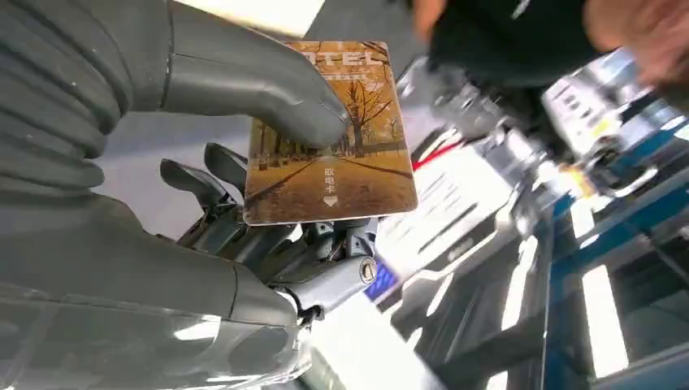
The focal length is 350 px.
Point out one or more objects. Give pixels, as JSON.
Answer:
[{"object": "hotel key card", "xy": [340, 163]}]

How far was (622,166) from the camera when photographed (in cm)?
172.7

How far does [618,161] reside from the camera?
5.697 ft

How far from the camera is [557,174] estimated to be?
180.4 centimetres
